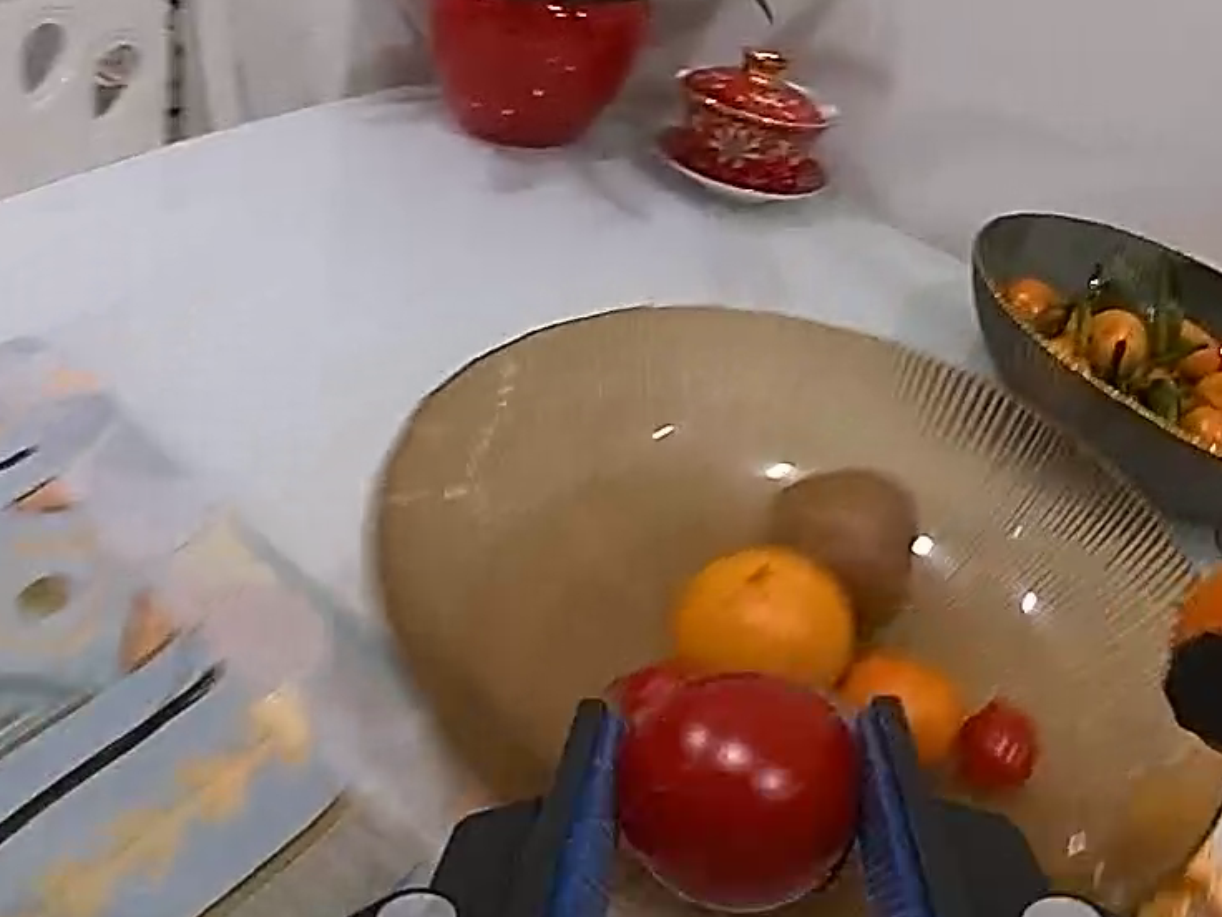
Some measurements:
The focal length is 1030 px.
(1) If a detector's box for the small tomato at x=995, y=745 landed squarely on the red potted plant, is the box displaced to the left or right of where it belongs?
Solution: left
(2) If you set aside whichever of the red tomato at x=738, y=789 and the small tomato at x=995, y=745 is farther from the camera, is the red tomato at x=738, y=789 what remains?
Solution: yes
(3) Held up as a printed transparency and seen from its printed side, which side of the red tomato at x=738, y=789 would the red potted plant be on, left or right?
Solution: left
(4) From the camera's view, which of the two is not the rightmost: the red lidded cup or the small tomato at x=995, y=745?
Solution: the red lidded cup
